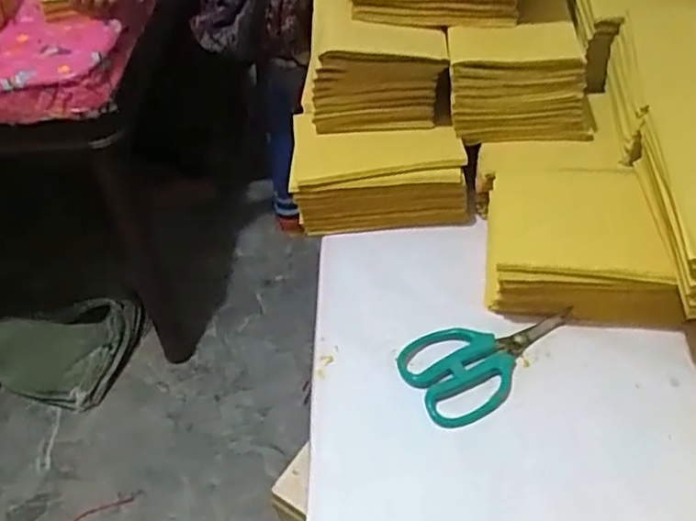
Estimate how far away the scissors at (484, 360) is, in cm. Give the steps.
Edges: (399, 352), (564, 322)
Actual size parallel to the image plane ≈ 13.4 cm
Size in pixels = sqrt((564 - 399)^2 + (352 - 322)^2) = 168 px
Focal length ≈ 680 px
Depth = focal length * actual size / size in pixels = 680 * 13.4 / 168 = 54.2 cm
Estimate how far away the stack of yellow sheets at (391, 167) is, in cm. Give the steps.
Edges: (289, 177), (465, 177)
Actual size parallel to the image plane ≈ 17.5 cm
Size in pixels = 465 - 289 = 176 px
Depth = focal length * actual size / size in pixels = 680 * 17.5 / 176 = 67.6 cm
